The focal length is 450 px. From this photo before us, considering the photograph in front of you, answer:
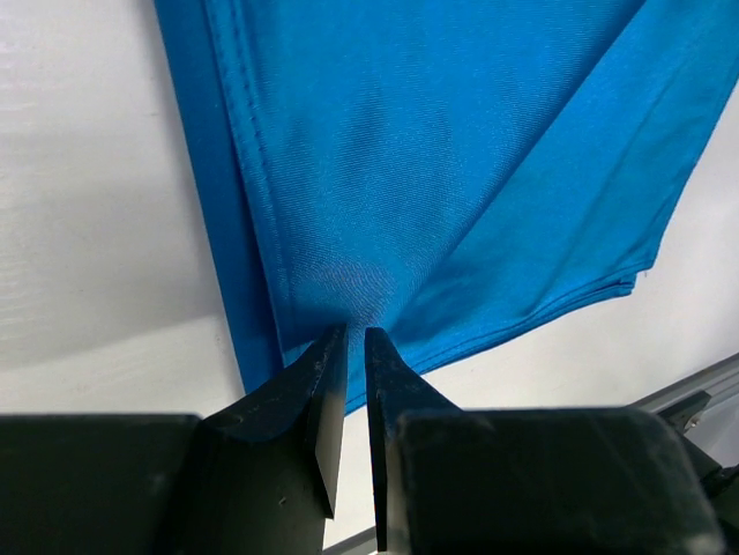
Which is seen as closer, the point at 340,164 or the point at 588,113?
the point at 340,164

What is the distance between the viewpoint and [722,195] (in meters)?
0.279

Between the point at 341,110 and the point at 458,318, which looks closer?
the point at 341,110

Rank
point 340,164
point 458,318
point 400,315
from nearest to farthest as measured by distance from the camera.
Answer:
1. point 340,164
2. point 400,315
3. point 458,318

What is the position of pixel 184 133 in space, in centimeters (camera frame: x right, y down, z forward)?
(-5.0, -4.0, 11.8)

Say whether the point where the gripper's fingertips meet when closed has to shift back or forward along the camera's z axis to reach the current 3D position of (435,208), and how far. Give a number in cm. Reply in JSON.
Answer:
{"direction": "forward", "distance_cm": 2.1}

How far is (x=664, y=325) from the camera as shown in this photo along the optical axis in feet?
1.154

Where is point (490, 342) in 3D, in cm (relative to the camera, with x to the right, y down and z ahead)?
(6.1, 3.1, 23.5)

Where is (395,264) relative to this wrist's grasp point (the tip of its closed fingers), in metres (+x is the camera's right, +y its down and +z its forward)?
(0.014, -0.024, 0.024)

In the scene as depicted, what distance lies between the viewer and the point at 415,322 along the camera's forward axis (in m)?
0.201

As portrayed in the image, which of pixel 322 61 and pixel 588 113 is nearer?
pixel 322 61

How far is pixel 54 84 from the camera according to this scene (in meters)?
0.100

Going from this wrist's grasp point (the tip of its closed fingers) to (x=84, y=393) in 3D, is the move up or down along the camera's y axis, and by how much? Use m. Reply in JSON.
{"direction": "down", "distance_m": 0.020}

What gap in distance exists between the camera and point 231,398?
0.178 metres

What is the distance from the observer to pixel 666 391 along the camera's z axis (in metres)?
0.451

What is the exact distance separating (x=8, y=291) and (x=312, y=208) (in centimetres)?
8.6

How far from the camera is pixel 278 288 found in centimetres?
15.5

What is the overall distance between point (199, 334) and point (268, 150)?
0.068m

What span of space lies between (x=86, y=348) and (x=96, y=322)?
10 mm

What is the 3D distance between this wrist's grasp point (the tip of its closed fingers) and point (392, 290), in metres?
0.036

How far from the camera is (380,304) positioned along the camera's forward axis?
180mm

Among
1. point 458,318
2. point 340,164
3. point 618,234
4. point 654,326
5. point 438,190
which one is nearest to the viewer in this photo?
point 340,164

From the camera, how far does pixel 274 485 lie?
5.4cm

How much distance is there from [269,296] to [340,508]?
0.553 feet

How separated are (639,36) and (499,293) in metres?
0.117

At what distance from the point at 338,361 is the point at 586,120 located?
14.1cm

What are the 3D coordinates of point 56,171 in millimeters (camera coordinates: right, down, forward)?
(-77, -27, 109)
